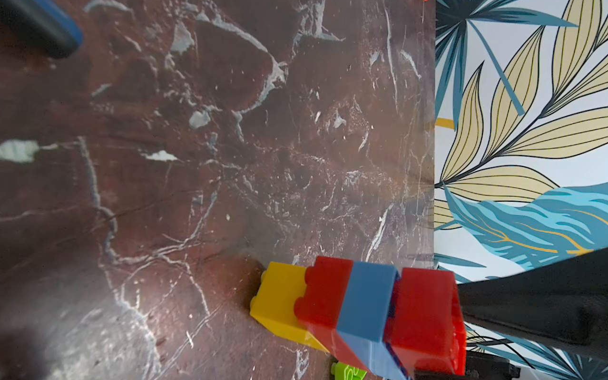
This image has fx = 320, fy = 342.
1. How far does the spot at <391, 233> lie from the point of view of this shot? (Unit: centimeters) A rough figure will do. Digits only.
43
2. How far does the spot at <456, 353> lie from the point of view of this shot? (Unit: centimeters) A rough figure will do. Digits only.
12
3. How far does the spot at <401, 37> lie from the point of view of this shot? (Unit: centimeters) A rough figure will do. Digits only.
45
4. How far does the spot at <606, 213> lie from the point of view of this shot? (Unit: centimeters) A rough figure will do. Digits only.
61
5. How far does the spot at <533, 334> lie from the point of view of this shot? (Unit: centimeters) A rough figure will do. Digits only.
15
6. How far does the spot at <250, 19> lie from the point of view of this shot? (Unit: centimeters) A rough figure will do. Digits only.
18
